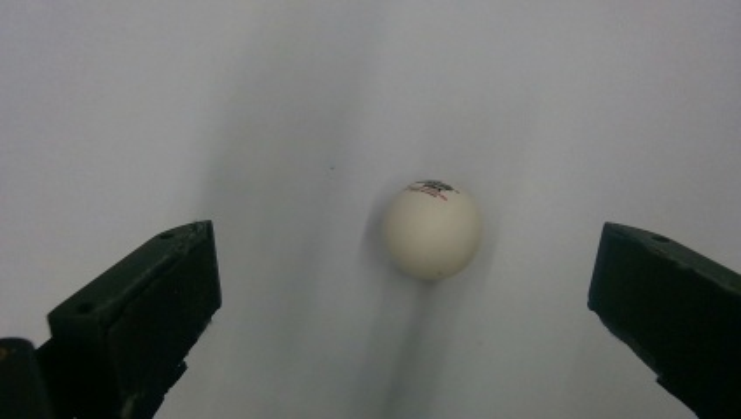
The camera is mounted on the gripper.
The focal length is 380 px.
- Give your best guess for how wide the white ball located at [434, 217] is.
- About 3.7 centimeters, judging by the image.
